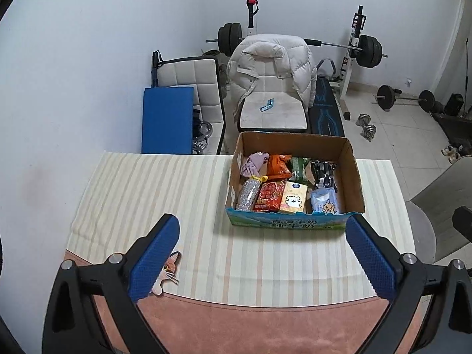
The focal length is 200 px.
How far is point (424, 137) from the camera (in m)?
1.730
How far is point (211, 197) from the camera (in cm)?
56.7
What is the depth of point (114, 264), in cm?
6.2
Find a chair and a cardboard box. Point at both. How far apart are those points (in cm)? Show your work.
Chair: at (273, 111), depth: about 125.0 cm
Cardboard box: at (353, 176), depth: about 51.1 cm
Gap in the image plane: about 37.3 cm
Depth gap = 125.0 - 51.1 = 73.9 cm
Distance = sqrt(gap in the image plane^2 + depth gap^2) = sqrt(37.3^2 + 73.9^2) = 82.8 cm
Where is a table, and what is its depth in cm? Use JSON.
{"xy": [144, 189], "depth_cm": 57.3}
